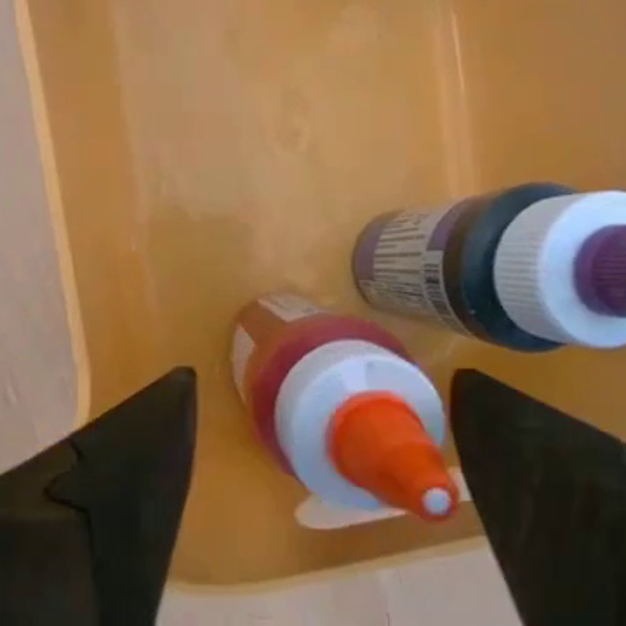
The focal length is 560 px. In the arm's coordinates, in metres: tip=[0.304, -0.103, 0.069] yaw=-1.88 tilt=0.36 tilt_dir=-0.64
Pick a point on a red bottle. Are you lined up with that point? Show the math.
Red bottle: pixel (334, 404)
Spot straight below the gripper: (318, 406)
Gap right in the image ~ -0.001 m
Gap up in the image ~ 0.004 m
Image right, in the arm's axes = (cos(yaw), sin(yaw)) = (cos(-1.88), sin(-1.88)) = (-0.304, -0.953)
Image up, in the arm's axes = (-sin(yaw), cos(yaw)) = (0.953, -0.304)
Move = gap right * image right + gap up * image up = -0.001 * (-0.304, -0.953) + 0.004 * (0.953, -0.304) = (0.004, 0.000) m
Goal = tip + move = (0.304, -0.103) + (0.004, 0.000) = (0.308, -0.103) m
Length of the move = sqrt(0.004**2 + 0.000**2) = 0.004 m
Lined up (within 0.02 m)? 0.004 < 0.02, so yes
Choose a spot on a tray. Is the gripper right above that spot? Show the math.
Tray: pixel (129, 122)
Spot straight below the gripper: (318, 406)
Gap right in the image ~ -0.044 m
Gap up in the image ~ 0.076 m
Image right, in the arm's axes = (cos(yaw), sin(yaw)) = (cos(-1.88), sin(-1.88)) = (-0.304, -0.953)
Image up, in the arm's axes = (-sin(yaw), cos(yaw)) = (0.953, -0.304)
Move = gap right * image right + gap up * image up = -0.044 * (-0.304, -0.953) + 0.076 * (0.953, -0.304) = (0.086, 0.019) m
Goal = tip + move = (0.304, -0.103) + (0.086, 0.019) = (0.390, -0.084) m
Length of the move = sqrt(0.086**2 + 0.019**2) = 0.088 m
Lined up (within 0.02 m)? 0.088 >= 0.02, so no
